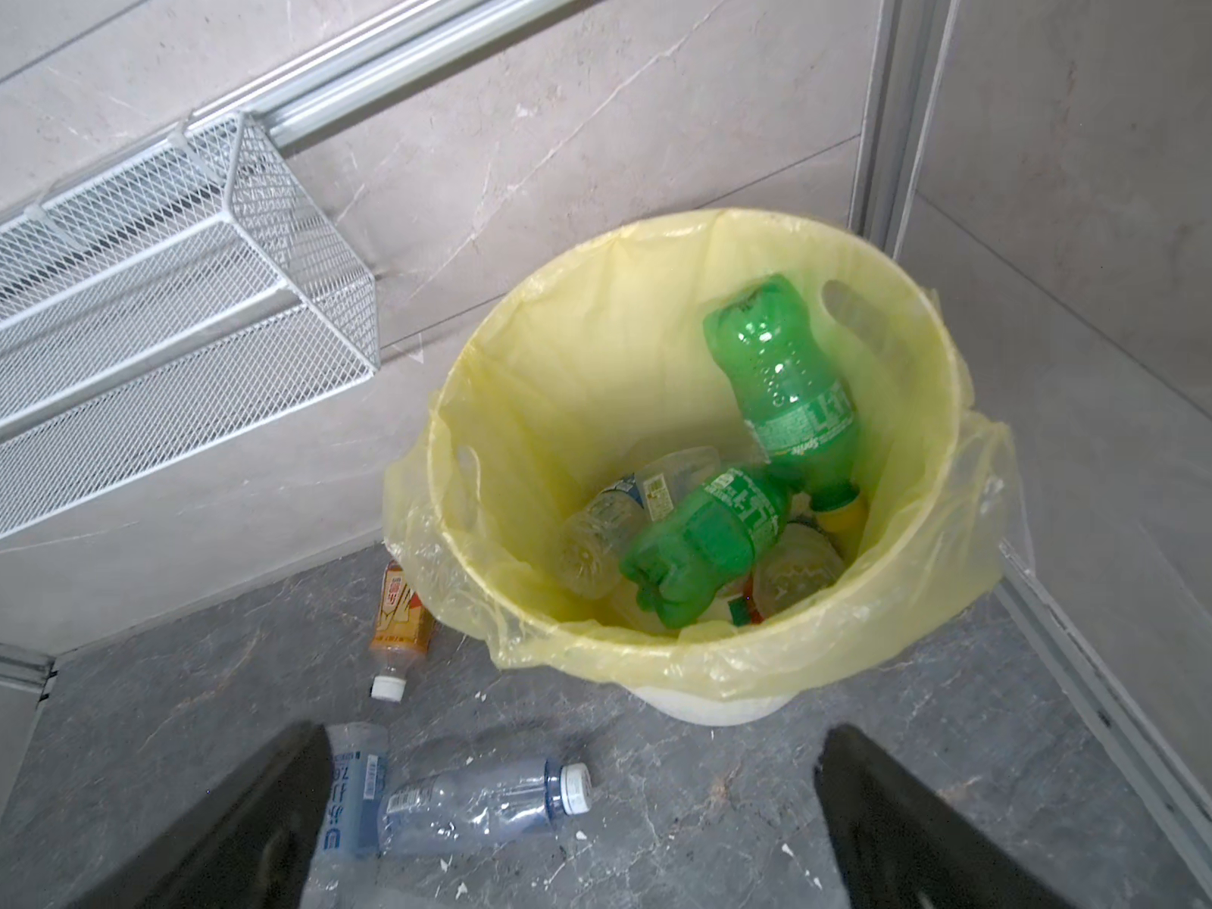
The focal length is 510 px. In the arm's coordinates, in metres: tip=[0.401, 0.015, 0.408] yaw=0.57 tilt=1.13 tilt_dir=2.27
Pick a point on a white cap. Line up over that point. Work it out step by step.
White cap: pixel (572, 774)
Spot straight below the gripper: (712, 835)
Offset right in the picture: about -0.102 m
Offset up in the picture: about 0.039 m
Picture right, in the arm's axes = (cos(yaw), sin(yaw)) = (cos(0.57), sin(0.57)) = (0.842, 0.540)
Picture up, in the arm's axes = (-sin(yaw), cos(yaw)) = (-0.540, 0.842)
Move = offset right * picture right + offset up * picture up = -0.102 * (0.842, 0.540) + 0.039 * (-0.540, 0.842) = (-0.107, -0.022) m
New position = tip + move = (0.401, 0.015) + (-0.107, -0.022) = (0.294, -0.007) m
Length of the move = sqrt((-0.107)^2 + (-0.022)^2) = 0.109 m
Lined up already (within 0.02 m)? 0.109 >= 0.02, so no
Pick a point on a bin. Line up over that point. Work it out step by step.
Bin: pixel (587, 383)
Spot straight below the gripper: (712, 835)
Offset right in the picture: about -0.038 m
Offset up in the picture: about 0.274 m
Picture right, in the arm's axes = (cos(yaw), sin(yaw)) = (cos(0.57), sin(0.57)) = (0.842, 0.540)
Picture up, in the arm's axes = (-sin(yaw), cos(yaw)) = (-0.540, 0.842)
Move = offset right * picture right + offset up * picture up = -0.038 * (0.842, 0.540) + 0.274 * (-0.540, 0.842) = (-0.180, 0.210) m
New position = tip + move = (0.401, 0.015) + (-0.180, 0.210) = (0.221, 0.225) m
Length of the move = sqrt((-0.180)^2 + 0.210^2) = 0.277 m
Lined up already (within 0.02 m)? 0.277 >= 0.02, so no
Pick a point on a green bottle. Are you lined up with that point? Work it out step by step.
Green bottle: pixel (698, 551)
Spot straight below the gripper: (712, 835)
Offset right in the picture: about 0.027 m (as if seen from straight overhead; perspective puts the point's pixel left of the landing spot)
Offset up in the picture: about 0.135 m
Picture right, in the arm's axes = (cos(yaw), sin(yaw)) = (cos(0.57), sin(0.57)) = (0.842, 0.540)
Picture up, in the arm's axes = (-sin(yaw), cos(yaw)) = (-0.540, 0.842)
Move = offset right * picture right + offset up * picture up = 0.027 * (0.842, 0.540) + 0.135 * (-0.540, 0.842) = (-0.050, 0.128) m
New position = tip + move = (0.401, 0.015) + (-0.050, 0.128) = (0.351, 0.143) m
Length of the move = sqrt((-0.050)^2 + 0.128^2) = 0.137 m
Lined up (within 0.02 m)? 0.137 >= 0.02, so no
